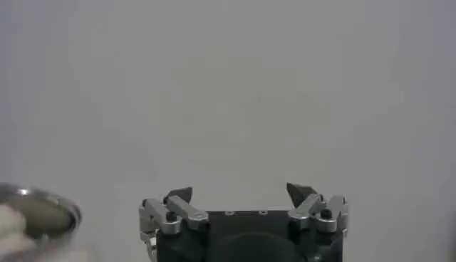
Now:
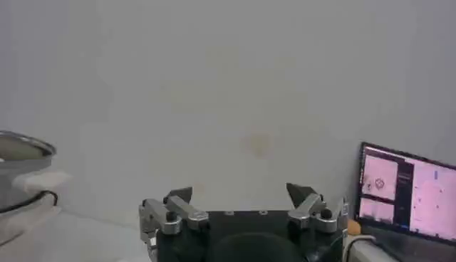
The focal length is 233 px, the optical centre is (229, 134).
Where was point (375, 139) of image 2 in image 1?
out of view
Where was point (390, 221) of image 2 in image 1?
out of view
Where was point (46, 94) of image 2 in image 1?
[87, 144]
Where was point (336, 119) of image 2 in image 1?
[422, 173]
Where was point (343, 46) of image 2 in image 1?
[424, 81]
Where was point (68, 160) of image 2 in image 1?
[102, 216]
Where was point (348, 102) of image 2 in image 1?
[438, 150]
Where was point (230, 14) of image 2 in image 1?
[280, 53]
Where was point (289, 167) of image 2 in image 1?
[360, 235]
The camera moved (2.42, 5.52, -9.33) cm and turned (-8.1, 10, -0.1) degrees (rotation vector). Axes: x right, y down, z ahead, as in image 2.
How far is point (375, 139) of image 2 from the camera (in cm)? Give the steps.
Same point in image 1: out of view, so can't triangulate
Estimated depth: about 72.7 cm
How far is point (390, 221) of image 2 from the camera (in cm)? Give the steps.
Same point in image 1: out of view, so can't triangulate
Estimated depth: about 67.9 cm
